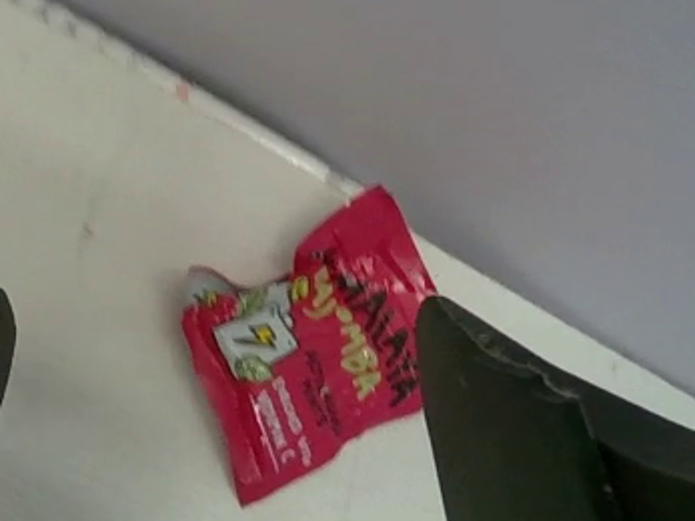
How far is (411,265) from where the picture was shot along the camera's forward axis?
30.3cm

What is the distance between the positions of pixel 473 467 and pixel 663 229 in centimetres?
18.5

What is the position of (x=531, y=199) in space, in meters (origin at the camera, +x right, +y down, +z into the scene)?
(0.065, -0.022, 0.290)

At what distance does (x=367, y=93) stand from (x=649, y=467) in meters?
0.212

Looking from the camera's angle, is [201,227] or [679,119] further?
[201,227]

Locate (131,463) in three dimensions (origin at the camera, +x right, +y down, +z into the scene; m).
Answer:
(-0.073, 0.068, 0.260)

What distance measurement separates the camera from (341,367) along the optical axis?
28.6cm

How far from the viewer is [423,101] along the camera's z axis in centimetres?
26.3

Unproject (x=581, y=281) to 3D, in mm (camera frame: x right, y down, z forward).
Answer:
(92, 8, 326)

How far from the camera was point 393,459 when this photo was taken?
0.300 metres

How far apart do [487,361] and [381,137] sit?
187mm

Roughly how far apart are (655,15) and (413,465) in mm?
178

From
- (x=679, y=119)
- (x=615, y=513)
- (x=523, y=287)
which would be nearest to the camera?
(x=615, y=513)

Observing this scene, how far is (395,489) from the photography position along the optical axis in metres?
0.297

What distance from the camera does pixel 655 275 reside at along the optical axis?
30.4cm

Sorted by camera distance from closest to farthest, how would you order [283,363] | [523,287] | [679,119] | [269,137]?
1. [679,119]
2. [283,363]
3. [269,137]
4. [523,287]

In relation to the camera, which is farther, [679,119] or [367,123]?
[367,123]

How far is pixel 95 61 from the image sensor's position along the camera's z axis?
0.944ft

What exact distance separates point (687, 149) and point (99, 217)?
19.2 cm

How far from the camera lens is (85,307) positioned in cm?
26.5

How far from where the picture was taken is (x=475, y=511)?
0.391 feet

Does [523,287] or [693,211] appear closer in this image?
[693,211]

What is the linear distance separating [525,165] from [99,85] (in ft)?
0.518
